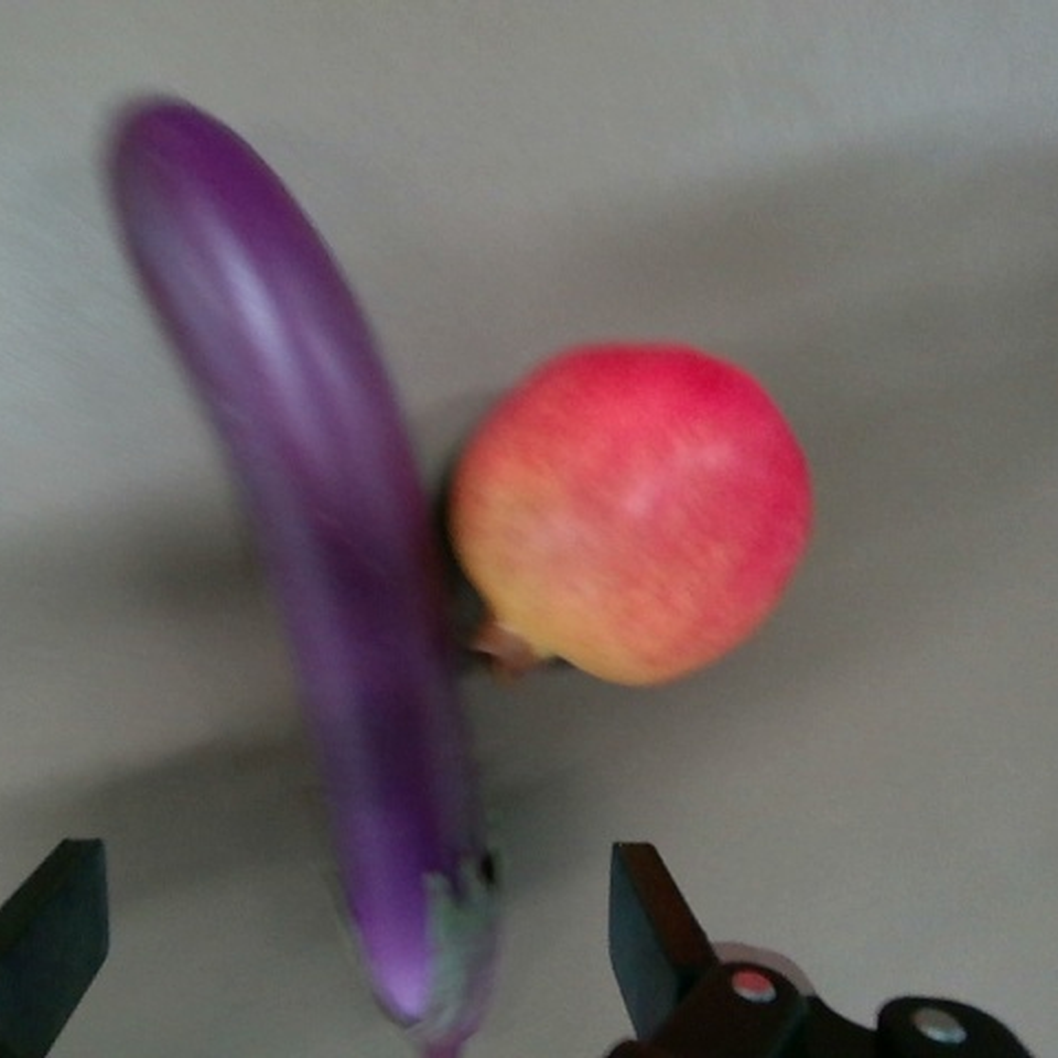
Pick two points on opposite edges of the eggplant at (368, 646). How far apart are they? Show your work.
Physical size ≈ 22.2 cm
Endpoints: (189, 104), (487, 1004)
Size in the image = √((487 − 189)² + (1004 − 104)²) = 948 px
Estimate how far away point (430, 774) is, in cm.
20.0
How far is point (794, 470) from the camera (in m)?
0.182
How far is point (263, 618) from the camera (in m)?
0.215
